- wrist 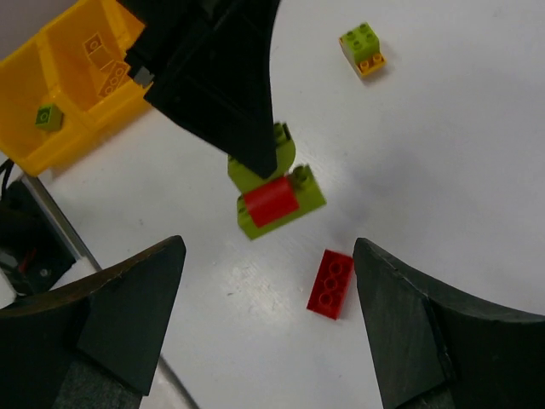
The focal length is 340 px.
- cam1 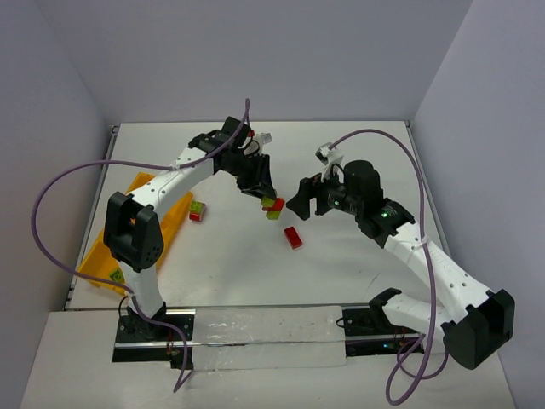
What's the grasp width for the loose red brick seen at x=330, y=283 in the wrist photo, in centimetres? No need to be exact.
The span of the loose red brick seen at x=330, y=283 in the wrist photo from edge to edge is 3 cm.
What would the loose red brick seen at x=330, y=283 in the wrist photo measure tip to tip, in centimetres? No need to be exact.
Lengthwise, the loose red brick seen at x=330, y=283 in the wrist photo comes in at around 6 cm.
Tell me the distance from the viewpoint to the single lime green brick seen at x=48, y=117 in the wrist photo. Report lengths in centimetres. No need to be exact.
Looking through the camera, the single lime green brick seen at x=48, y=117 in the wrist photo is about 53 cm away.
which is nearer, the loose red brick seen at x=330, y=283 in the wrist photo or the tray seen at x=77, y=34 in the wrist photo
For the loose red brick seen at x=330, y=283 in the wrist photo versus the tray seen at x=77, y=34 in the wrist photo, closer to the camera is the loose red brick.
